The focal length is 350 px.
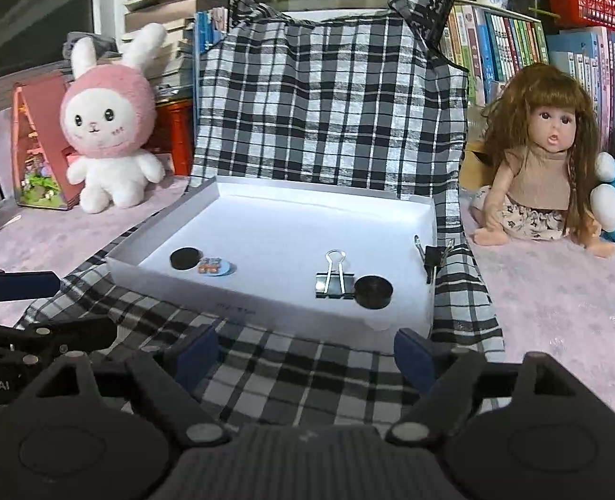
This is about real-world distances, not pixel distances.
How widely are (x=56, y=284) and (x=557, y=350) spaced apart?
406mm

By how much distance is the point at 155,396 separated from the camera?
0.218 feet

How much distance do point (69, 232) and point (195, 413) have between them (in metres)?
0.50

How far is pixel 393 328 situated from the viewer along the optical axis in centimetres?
24.1

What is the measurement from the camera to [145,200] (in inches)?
20.87

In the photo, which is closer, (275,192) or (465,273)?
(465,273)

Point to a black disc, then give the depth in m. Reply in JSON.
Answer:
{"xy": [184, 258], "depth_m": 0.360}

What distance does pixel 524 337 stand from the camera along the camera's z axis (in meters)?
0.26

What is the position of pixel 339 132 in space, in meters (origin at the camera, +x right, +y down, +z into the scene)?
(0.044, -0.161, 0.466)

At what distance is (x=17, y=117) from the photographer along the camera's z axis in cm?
44.3

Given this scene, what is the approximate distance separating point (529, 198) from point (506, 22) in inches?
11.65

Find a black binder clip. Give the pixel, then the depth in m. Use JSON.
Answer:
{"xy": [335, 283], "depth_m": 0.313}

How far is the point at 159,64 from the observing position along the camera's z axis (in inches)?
19.16

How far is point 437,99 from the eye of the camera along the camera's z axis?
1.388 feet

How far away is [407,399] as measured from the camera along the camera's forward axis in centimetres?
21.8

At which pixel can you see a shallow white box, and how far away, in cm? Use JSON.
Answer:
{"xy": [266, 314], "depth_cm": 26.9}

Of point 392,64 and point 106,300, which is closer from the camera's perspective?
point 106,300

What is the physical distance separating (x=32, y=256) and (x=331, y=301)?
0.42 meters

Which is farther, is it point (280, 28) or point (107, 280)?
point (280, 28)

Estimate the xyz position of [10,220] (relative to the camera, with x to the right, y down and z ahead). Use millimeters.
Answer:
(-566, -55, 493)
